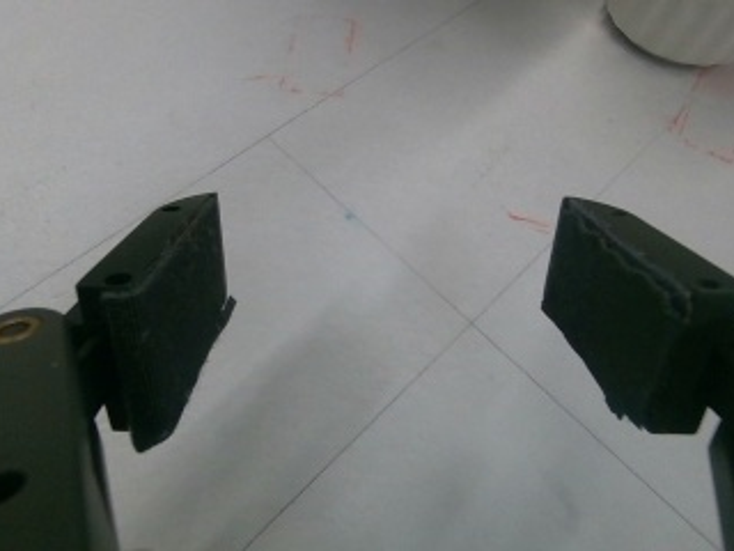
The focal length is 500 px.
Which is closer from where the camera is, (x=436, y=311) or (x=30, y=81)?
(x=436, y=311)

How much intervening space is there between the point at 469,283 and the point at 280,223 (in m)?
0.06

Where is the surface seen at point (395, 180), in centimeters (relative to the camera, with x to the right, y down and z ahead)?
(0.9, -3.2, 16.8)

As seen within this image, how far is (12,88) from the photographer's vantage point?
0.17 meters

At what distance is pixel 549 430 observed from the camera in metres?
0.13

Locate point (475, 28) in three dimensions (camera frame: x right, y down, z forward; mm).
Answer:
(44, -100, 203)

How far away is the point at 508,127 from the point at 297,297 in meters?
0.10

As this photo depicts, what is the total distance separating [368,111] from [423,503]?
130 mm

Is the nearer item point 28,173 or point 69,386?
point 69,386

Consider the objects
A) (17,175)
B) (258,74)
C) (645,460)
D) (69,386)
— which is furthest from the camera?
(258,74)

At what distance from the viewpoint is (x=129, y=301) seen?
7.0 cm

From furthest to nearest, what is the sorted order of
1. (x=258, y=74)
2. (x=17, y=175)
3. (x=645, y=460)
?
(x=258, y=74), (x=17, y=175), (x=645, y=460)

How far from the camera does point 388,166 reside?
0.17m

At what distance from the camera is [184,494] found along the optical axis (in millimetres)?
119

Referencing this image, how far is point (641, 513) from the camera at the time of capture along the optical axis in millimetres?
125

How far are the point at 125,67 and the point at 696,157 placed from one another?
0.21 m

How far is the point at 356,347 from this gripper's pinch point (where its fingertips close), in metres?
0.04

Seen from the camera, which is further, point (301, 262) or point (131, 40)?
point (131, 40)

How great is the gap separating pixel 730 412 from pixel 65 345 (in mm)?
95

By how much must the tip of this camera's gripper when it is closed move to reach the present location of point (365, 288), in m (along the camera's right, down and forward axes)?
(-0.002, 0.008, 0.041)

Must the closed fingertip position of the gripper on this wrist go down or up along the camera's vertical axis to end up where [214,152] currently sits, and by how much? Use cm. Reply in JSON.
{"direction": "up", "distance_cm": 3.7}

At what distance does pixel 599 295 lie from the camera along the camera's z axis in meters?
0.09

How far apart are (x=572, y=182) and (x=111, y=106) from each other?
164 millimetres

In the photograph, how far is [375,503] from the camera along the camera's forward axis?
12.2 centimetres

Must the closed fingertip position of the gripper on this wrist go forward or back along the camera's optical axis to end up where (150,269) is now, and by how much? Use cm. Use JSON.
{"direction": "back", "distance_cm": 3.2}

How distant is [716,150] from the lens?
181 mm

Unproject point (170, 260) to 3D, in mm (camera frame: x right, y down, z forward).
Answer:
(-32, -2, 81)
